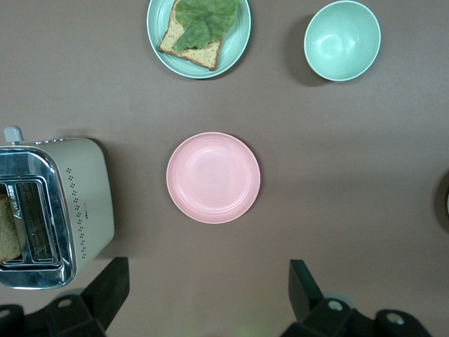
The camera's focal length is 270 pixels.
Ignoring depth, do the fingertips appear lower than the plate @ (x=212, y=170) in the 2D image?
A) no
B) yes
B)
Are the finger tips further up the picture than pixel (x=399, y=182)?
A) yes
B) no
B)
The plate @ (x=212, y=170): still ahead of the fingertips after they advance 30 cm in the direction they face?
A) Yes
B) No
A)
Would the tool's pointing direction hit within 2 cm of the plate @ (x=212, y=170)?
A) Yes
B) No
B)
